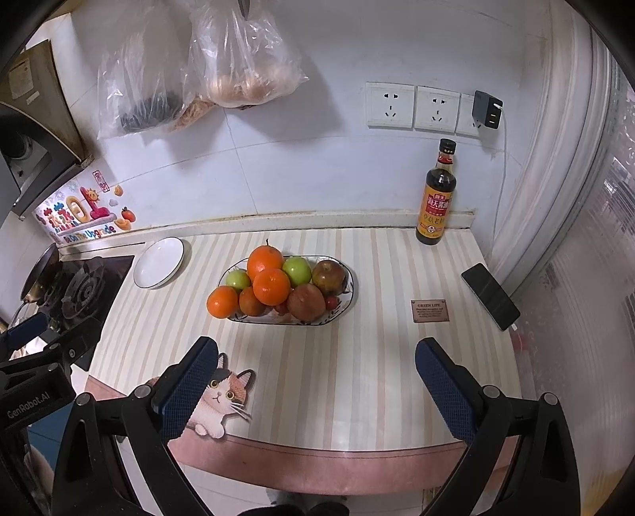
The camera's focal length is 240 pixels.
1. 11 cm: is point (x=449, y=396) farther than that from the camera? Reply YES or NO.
NO
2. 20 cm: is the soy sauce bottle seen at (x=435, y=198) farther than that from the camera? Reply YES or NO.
YES
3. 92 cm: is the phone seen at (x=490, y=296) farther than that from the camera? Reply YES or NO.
NO
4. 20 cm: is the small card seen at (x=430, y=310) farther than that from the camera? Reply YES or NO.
YES
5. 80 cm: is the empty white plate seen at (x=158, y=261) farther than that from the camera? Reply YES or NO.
NO
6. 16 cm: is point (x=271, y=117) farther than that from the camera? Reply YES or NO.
YES
